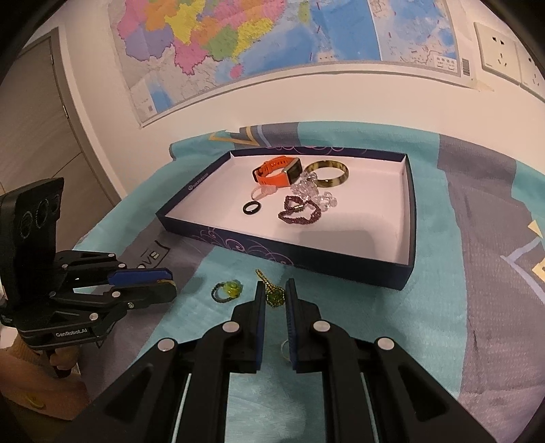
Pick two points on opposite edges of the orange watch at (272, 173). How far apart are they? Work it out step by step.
Actual size ~ 6.8 cm
Edge pixels: (254, 179), (301, 166)
Apparent size = sqrt((301 - 254)**2 + (179 - 166)**2) = 49 px
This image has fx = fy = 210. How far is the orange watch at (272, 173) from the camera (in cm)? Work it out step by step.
Depth = focal length * actual size / apparent size = 210 * 6.8 / 49 = 29.1 cm
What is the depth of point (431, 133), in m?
0.234
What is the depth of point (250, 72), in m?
0.318
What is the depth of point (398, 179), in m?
0.233
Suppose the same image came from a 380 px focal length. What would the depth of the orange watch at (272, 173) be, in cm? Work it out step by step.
Depth = focal length * actual size / apparent size = 380 * 6.8 / 49 = 52.7 cm
